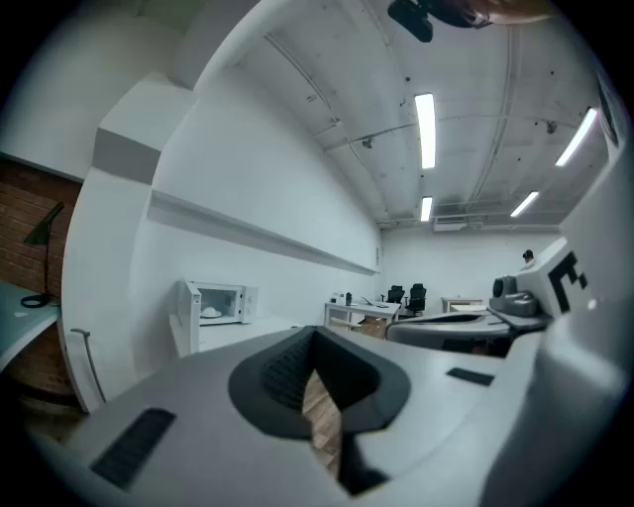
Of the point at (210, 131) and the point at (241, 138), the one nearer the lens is the point at (210, 131).
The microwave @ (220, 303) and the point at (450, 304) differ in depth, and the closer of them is the microwave @ (220, 303).
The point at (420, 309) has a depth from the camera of 361 centimeters.
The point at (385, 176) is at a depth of 274 centimeters.
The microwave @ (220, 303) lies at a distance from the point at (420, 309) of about 468 centimeters.
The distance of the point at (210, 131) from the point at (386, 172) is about 295 centimeters.
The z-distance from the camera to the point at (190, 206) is 77 centimeters.
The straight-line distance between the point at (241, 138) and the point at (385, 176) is 279 centimeters.
